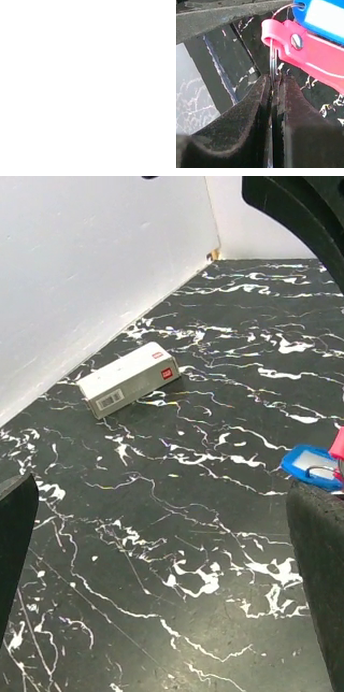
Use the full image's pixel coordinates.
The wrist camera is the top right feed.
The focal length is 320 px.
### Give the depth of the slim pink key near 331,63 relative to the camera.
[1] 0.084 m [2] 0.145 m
[2] 0.145 m

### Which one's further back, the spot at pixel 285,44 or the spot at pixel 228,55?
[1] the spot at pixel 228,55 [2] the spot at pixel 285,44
[1] the spot at pixel 228,55

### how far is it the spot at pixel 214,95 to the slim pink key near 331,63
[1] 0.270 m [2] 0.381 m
[2] 0.381 m

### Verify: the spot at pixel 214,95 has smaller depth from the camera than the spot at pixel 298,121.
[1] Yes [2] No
[2] No

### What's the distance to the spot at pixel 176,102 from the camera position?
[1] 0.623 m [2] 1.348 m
[1] 0.623 m

